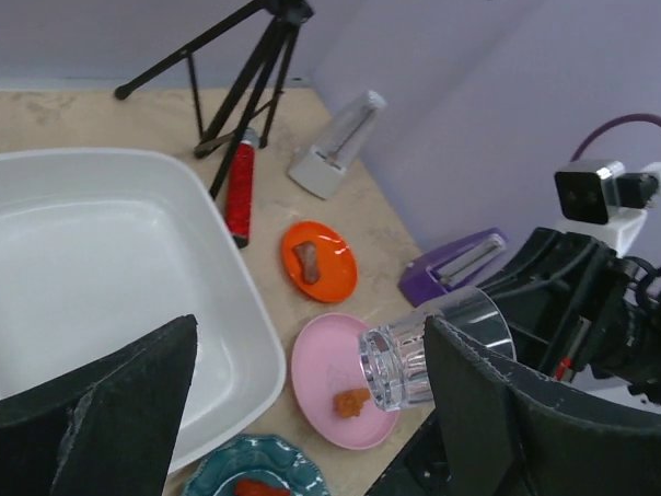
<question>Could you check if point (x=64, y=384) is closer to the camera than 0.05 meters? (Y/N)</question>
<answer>N.</answer>
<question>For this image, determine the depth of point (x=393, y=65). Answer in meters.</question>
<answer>0.890 meters.</answer>
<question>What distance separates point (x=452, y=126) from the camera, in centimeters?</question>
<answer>84.6 centimeters.</answer>
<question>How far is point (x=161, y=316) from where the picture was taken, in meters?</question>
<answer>0.528 meters.</answer>
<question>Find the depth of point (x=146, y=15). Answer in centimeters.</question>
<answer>62.0 centimeters.</answer>
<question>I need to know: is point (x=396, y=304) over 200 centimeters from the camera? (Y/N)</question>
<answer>N.</answer>
